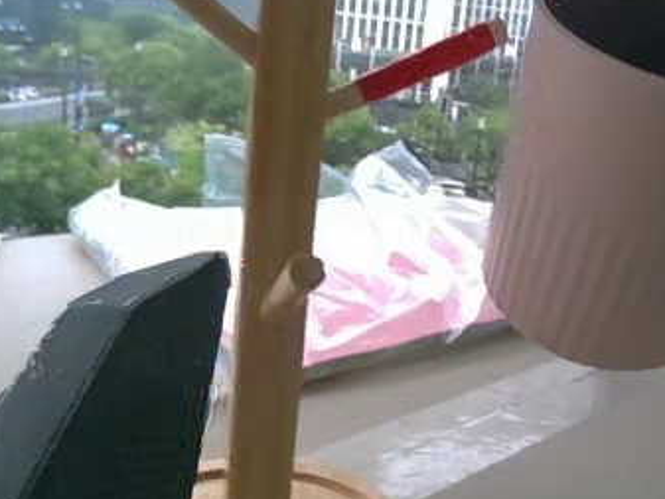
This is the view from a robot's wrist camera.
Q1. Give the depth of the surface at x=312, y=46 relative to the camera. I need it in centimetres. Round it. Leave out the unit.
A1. 21

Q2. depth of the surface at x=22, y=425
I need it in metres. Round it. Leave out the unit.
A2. 0.07

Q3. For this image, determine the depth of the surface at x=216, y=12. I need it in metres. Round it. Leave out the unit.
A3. 0.21

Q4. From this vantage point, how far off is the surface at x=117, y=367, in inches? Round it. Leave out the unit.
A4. 3

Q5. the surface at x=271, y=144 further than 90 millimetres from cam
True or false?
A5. true

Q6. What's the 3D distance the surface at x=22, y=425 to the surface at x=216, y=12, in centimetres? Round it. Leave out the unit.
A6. 17

